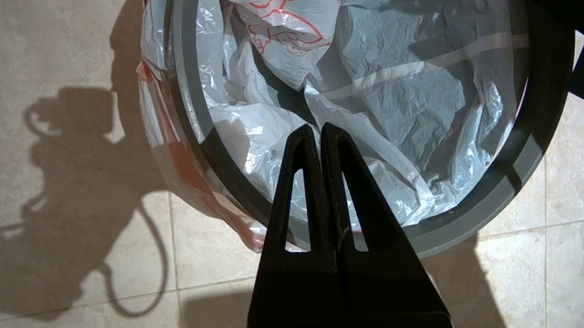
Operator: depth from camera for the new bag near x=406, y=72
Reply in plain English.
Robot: Roughly 30.1 cm.
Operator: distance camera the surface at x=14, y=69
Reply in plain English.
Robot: 42.4 cm from the camera.
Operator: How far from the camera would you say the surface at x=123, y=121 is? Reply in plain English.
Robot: The camera is 45.9 cm from the surface at x=123, y=121.
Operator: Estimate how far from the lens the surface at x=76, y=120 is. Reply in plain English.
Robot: 44.5 cm, roughly.
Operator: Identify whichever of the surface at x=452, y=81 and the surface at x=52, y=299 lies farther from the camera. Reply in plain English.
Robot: The surface at x=52, y=299 is further.
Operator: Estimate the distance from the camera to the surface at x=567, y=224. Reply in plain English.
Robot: Roughly 67.3 cm from the viewpoint.
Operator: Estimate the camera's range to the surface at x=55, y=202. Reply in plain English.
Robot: I'd say 44.3 cm.
